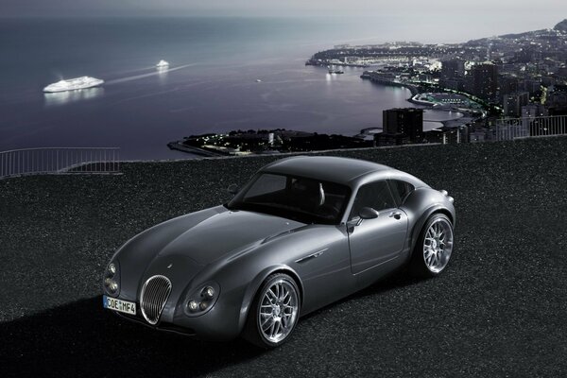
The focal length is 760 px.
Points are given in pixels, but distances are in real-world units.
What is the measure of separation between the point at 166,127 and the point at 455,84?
1191 inches

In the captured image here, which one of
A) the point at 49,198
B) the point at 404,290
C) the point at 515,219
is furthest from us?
the point at 49,198

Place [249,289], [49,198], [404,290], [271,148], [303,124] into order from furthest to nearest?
[303,124], [271,148], [49,198], [404,290], [249,289]

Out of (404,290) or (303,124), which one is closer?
(404,290)

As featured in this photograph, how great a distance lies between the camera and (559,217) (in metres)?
11.5

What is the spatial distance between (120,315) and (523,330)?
11.5 feet

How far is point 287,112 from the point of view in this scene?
261ft

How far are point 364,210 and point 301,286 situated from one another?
3.29 ft

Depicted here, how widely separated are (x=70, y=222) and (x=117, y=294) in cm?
608

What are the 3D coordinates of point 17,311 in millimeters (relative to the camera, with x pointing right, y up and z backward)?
(-2602, -1197, -7445)

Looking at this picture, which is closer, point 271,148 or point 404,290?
point 404,290

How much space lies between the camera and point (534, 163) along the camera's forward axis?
16406 millimetres

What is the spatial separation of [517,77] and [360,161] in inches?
2800

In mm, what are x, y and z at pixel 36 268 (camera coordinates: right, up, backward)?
(-2960, -957, -9117)

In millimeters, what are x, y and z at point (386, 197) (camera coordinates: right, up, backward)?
(1023, -80, -7598)

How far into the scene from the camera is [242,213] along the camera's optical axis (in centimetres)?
711

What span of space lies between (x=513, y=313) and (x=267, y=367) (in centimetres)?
266

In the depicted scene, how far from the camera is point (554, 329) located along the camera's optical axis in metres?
6.78

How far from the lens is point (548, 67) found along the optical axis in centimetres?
7844

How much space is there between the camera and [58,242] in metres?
10.5

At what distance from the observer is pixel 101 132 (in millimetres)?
75000

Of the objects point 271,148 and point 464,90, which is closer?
point 271,148

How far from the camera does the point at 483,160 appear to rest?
16.7 m
